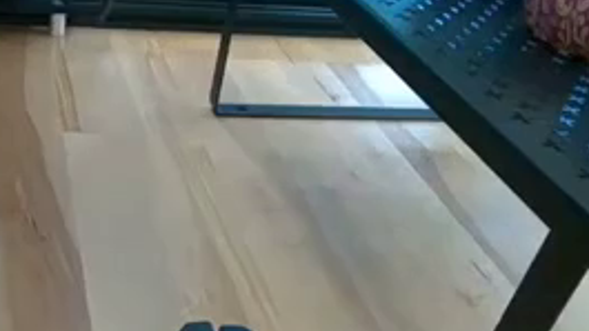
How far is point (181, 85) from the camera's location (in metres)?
0.53

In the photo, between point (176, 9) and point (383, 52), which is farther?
point (176, 9)

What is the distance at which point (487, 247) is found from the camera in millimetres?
429

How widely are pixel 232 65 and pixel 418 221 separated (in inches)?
8.34

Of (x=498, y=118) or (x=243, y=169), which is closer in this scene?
(x=498, y=118)

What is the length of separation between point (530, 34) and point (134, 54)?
0.33m

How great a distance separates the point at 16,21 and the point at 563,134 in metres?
0.45

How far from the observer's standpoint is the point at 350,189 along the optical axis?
452 millimetres

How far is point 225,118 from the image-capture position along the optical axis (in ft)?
1.63

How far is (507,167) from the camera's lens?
0.22 metres

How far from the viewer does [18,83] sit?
0.48 metres

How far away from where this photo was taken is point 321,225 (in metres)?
0.41

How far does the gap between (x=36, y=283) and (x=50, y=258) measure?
2.0 centimetres

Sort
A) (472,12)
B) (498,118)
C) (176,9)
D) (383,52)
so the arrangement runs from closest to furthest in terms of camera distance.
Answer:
1. (498,118)
2. (383,52)
3. (472,12)
4. (176,9)

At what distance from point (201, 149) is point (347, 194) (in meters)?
0.09

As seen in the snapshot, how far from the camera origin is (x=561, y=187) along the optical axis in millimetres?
202

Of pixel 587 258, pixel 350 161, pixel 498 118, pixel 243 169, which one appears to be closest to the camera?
pixel 587 258

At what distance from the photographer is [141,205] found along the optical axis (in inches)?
15.35

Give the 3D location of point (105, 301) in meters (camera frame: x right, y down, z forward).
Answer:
(-0.086, 0.062, 0.319)

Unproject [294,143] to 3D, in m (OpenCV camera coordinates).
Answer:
(-0.002, -0.014, 0.488)

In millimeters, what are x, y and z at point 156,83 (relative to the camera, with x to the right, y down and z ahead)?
(-101, -59, 523)

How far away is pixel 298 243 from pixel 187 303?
0.08m

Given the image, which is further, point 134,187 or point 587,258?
point 134,187
